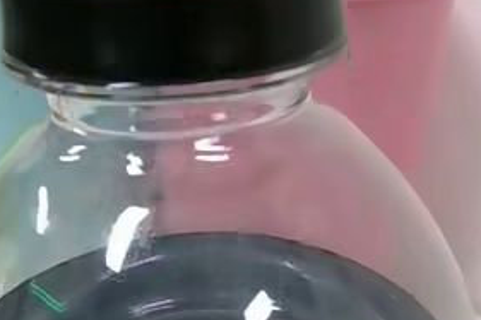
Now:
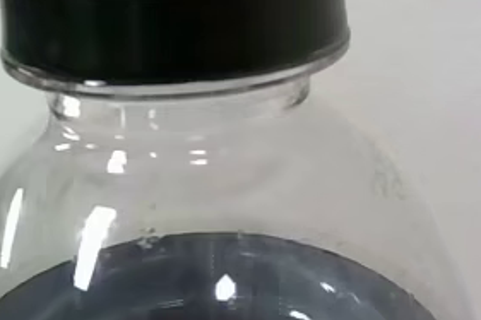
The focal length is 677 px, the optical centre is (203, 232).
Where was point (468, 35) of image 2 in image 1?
out of view
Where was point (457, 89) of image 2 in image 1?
out of view
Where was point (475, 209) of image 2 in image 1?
out of view
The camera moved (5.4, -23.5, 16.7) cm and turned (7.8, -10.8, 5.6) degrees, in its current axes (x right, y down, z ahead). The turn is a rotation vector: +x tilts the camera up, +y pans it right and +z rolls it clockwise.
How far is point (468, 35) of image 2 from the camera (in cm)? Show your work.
Match in image 1: out of view, so can't triangulate
Estimated depth ≈ 18.0 cm
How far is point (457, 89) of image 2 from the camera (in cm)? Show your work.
Match in image 1: out of view, so can't triangulate
Estimated depth ≈ 18.8 cm
